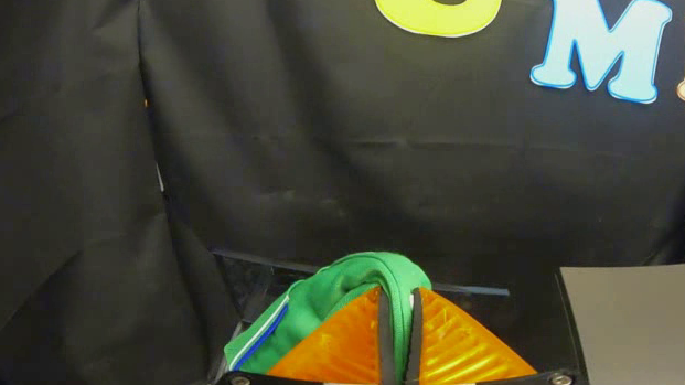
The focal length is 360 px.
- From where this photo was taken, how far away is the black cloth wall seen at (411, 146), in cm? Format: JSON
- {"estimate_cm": 82.1}
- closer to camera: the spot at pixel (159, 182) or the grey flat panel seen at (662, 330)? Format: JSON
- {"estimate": "grey flat panel seen at (662, 330)"}
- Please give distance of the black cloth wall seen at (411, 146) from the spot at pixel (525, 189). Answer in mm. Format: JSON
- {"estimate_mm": 338}
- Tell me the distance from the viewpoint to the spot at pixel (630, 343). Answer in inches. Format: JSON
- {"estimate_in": 11.2}
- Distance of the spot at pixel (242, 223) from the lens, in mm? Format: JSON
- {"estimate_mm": 906}
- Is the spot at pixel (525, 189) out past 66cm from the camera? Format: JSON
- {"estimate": true}
